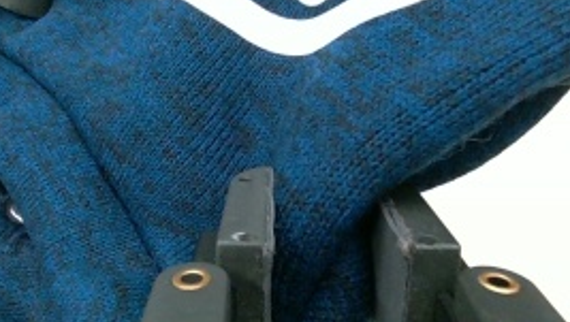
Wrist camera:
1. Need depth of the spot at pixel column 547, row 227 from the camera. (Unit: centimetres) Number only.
25.8
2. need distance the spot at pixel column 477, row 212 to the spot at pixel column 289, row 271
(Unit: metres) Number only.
0.212
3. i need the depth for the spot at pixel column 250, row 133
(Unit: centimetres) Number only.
11.2
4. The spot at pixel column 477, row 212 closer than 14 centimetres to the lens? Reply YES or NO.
NO.
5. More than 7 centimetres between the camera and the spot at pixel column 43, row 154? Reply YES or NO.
YES.
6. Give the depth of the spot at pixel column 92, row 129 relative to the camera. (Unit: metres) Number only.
0.140
